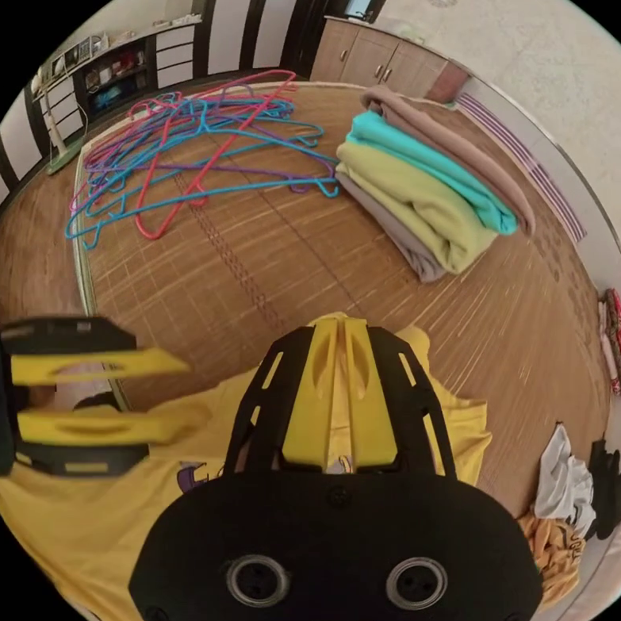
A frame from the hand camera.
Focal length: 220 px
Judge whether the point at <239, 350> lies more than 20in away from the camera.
No.
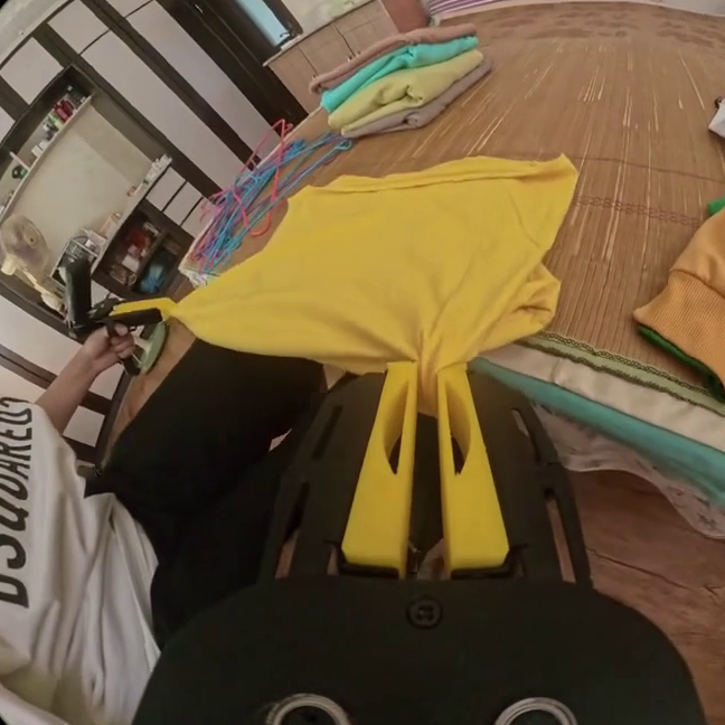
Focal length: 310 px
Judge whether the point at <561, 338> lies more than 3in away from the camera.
Yes.
